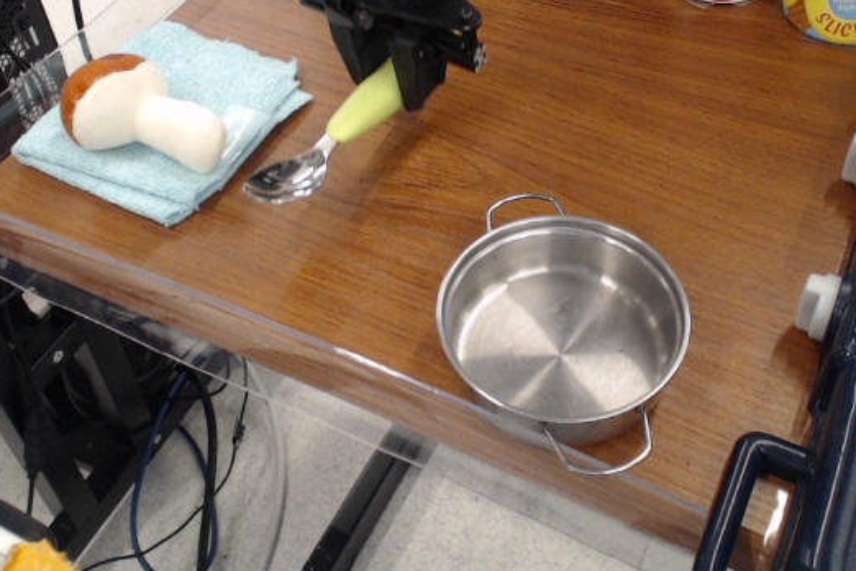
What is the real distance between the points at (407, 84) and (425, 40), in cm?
3.2
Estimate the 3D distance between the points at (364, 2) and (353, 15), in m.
0.023
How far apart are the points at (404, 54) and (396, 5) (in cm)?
2.5
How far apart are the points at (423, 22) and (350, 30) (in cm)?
3.9
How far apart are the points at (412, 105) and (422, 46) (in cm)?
4.6
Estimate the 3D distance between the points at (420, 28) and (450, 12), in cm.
2.0
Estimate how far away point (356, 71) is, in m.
0.486
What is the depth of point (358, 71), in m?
0.485
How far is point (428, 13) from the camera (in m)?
0.431
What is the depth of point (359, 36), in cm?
47.1
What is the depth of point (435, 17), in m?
0.430
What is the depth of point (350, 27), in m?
0.461
